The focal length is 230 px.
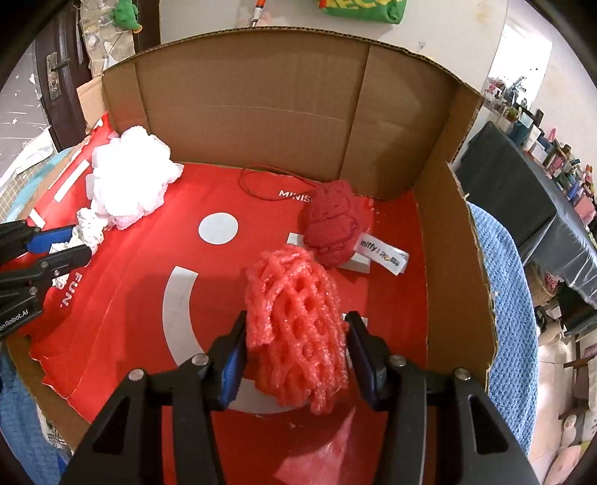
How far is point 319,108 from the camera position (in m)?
0.14

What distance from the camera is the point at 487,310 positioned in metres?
0.07

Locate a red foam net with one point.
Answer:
(295, 317)

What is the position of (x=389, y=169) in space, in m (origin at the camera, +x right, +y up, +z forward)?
(0.076, 0.076, 0.172)

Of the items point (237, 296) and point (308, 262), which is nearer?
point (308, 262)

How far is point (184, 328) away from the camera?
12.5 centimetres

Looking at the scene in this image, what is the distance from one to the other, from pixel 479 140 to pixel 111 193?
50.01 inches

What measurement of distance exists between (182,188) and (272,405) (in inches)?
7.64

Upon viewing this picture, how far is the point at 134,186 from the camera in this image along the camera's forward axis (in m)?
0.14

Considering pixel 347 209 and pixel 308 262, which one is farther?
pixel 347 209

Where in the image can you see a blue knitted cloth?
[504, 299]

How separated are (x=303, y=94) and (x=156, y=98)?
5.76 inches

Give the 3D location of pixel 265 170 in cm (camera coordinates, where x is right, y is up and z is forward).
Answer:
(-3.2, 8.5, 20.7)

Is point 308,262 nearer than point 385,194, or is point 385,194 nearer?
point 308,262

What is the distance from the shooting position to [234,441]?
9.3 cm

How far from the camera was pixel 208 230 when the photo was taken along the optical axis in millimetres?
167

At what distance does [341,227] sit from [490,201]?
2.994 ft

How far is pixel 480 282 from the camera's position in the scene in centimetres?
7.6

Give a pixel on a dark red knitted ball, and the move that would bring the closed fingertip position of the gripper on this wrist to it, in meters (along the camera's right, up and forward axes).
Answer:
[334,224], offset (0.022, 0.059, 0.016)

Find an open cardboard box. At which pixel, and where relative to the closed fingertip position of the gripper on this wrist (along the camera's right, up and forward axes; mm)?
[261,112], offset (-31, 156, 27)

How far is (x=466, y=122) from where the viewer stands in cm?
9.7
